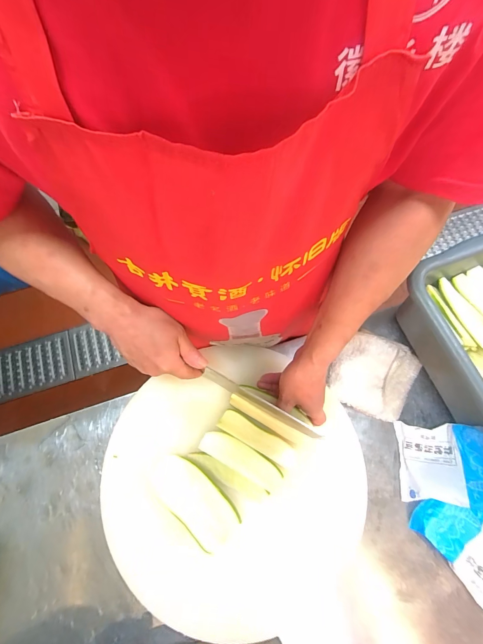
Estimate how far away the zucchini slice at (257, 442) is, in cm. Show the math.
Opposite edges: (222, 416), (296, 462)
Physical span: about 14.3 cm
Span in pixels = sqrt((296 - 222)^2 + (462 - 416)^2) = 87 px
Focal length: about 300 px
Distance from the camera = focal length * physical span / span in pixels = 300 * 14.3 / 87 = 49.3 cm
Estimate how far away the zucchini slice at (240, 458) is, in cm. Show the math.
Opposite edges: (204, 435), (281, 483)
Physical span: about 14.7 cm
Span in pixels = sqrt((281 - 204)^2 + (483 - 435)^2) = 91 px
Distance from the camera = focal length * physical span / span in pixels = 300 * 14.7 / 91 = 48.5 cm
